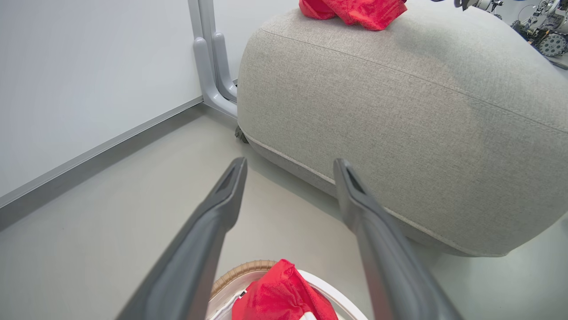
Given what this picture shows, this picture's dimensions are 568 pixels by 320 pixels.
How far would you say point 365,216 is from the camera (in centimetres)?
7.7

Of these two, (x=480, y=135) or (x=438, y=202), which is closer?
(x=480, y=135)

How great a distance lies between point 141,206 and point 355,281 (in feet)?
1.479

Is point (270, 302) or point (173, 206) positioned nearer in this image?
point (270, 302)

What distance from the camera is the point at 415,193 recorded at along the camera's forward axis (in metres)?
0.321

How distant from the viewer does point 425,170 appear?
294 mm

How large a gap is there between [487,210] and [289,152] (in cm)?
31.0

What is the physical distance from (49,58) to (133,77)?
143mm

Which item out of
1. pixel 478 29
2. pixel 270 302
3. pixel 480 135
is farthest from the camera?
pixel 478 29

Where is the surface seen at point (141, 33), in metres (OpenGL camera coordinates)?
(-0.295, 0.248, -0.437)

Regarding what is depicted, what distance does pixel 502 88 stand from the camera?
25.0cm

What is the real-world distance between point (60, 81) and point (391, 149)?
0.560 m

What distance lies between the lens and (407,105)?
277 mm

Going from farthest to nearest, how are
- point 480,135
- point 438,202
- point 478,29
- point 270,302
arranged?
point 478,29, point 438,202, point 480,135, point 270,302

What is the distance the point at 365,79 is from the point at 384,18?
0.360ft

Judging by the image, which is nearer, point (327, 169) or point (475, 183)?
point (475, 183)

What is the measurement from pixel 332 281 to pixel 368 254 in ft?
1.243

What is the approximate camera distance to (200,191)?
49.2cm

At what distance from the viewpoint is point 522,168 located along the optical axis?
24.2cm

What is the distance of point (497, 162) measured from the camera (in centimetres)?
25.1

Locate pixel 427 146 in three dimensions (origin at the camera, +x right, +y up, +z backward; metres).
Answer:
(0.187, 0.009, -0.280)

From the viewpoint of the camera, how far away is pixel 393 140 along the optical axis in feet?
0.978

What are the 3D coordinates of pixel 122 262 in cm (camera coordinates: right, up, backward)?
(-28.4, -19.3, -36.8)
